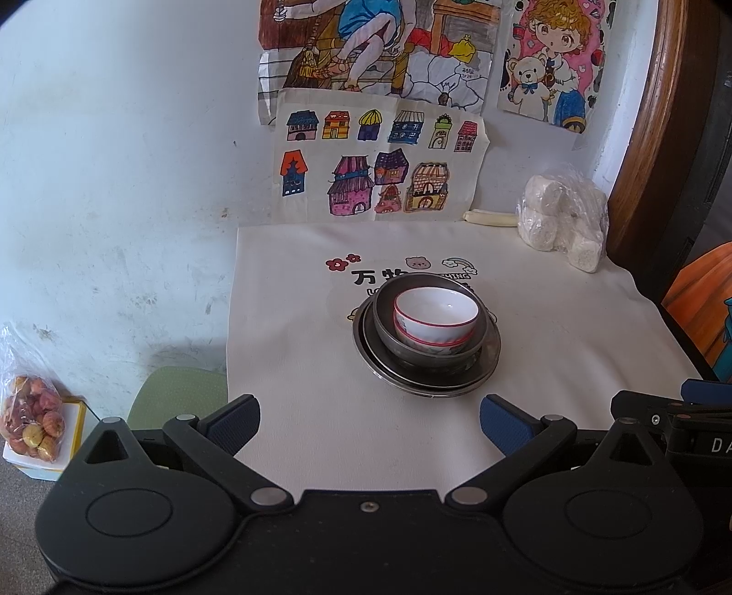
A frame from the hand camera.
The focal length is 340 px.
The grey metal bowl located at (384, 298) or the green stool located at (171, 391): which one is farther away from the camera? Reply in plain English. The green stool is farther.
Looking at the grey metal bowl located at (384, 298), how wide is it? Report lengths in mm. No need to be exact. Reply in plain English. My estimate is 123 mm.
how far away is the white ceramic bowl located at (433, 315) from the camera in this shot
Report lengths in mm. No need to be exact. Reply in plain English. Roughly 352 mm from the viewpoint.
